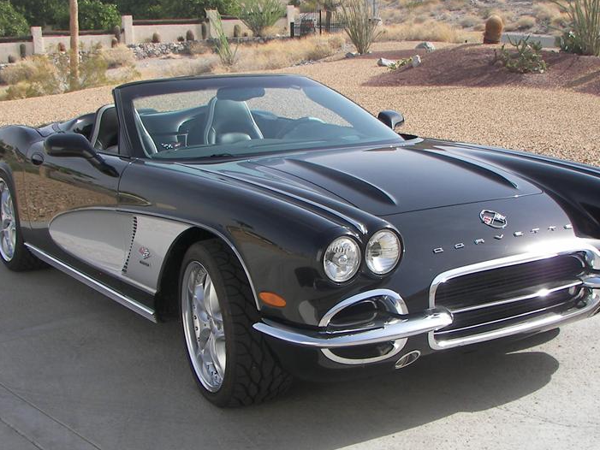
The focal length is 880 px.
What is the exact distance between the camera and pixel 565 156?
34.4 ft

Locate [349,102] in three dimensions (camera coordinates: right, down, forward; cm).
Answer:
(30, -75, 535)

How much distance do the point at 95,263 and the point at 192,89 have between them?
113 centimetres

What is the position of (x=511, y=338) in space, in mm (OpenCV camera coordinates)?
(855, 458, 3557)

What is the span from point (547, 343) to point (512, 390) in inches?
25.2

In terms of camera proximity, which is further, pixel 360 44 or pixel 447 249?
pixel 360 44

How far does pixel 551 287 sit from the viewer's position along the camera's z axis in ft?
12.0

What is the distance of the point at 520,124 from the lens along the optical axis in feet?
43.7

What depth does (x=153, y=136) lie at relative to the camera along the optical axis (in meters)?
4.69

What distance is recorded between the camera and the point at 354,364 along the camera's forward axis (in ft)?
10.7

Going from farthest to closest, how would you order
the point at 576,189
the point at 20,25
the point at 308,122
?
the point at 20,25, the point at 308,122, the point at 576,189

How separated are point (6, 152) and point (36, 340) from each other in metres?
1.77

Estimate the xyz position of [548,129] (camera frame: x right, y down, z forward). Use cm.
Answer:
(357, -137, 1263)

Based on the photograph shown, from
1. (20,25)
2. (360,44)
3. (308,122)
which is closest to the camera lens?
(308,122)

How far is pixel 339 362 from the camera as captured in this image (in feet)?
10.7

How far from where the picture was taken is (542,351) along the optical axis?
432cm

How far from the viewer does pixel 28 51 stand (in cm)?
4106

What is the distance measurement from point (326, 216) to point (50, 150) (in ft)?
6.11

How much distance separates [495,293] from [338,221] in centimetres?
72

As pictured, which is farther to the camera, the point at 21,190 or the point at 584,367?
the point at 21,190

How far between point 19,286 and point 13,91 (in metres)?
17.8

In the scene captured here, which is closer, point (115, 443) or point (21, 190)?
point (115, 443)

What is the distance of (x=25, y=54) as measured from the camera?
134 feet
